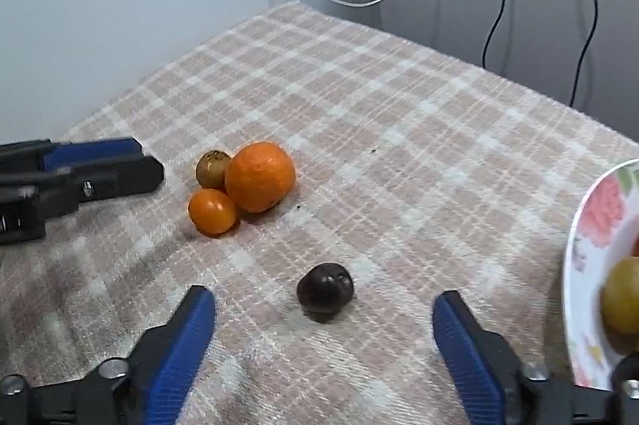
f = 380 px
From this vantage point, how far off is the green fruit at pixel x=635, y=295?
10.4 centimetres.
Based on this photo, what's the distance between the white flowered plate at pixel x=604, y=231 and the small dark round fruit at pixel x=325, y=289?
13.2 centimetres.
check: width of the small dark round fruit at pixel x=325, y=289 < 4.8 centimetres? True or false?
True.
